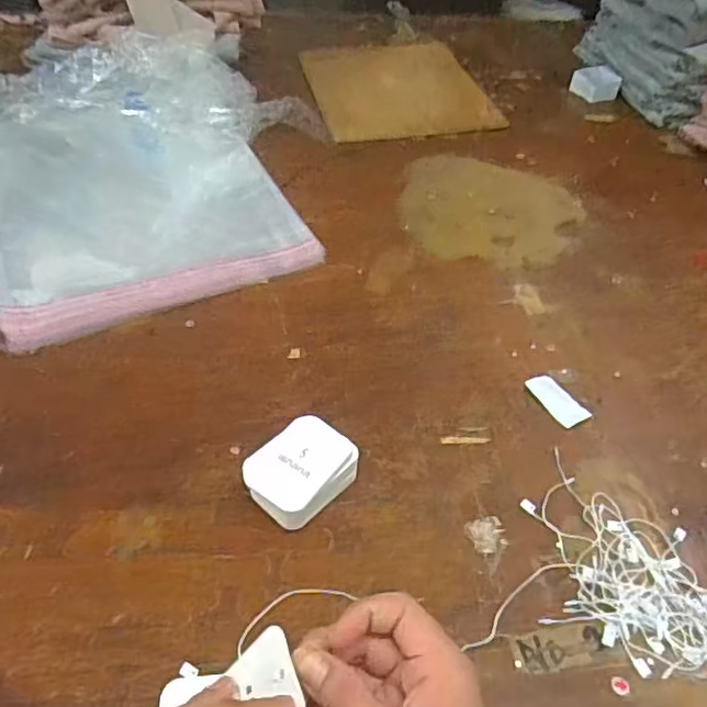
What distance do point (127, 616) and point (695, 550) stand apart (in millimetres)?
383

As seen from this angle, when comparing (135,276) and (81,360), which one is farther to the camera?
(135,276)

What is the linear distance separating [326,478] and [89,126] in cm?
64.6

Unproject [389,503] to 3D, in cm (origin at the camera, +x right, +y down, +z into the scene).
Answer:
(2.6, 10.8, 45.3)

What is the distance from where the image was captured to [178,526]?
43.4cm

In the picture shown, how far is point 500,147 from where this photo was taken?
835 mm

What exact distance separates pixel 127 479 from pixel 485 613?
0.268 metres

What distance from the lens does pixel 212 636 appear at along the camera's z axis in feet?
1.261

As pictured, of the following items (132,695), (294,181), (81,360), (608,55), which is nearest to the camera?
(132,695)

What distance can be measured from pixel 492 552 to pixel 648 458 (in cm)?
15.8

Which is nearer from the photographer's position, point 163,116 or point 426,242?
point 426,242

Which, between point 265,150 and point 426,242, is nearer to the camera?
point 426,242

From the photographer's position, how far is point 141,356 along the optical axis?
1.799 feet

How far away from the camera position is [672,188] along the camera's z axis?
30.16 inches

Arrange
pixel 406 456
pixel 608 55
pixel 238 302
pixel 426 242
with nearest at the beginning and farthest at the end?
pixel 406 456 → pixel 238 302 → pixel 426 242 → pixel 608 55

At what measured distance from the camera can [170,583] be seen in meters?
0.407

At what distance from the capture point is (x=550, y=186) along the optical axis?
0.747 m

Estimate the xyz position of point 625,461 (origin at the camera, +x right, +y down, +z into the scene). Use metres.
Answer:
(0.212, 0.084, 0.490)

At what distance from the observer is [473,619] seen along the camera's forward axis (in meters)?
0.397

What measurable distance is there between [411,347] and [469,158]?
0.361 meters

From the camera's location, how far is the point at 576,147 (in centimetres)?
83.5

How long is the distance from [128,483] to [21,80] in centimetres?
56.8

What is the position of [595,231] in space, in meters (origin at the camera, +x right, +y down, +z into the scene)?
(0.269, -0.136, 0.699)
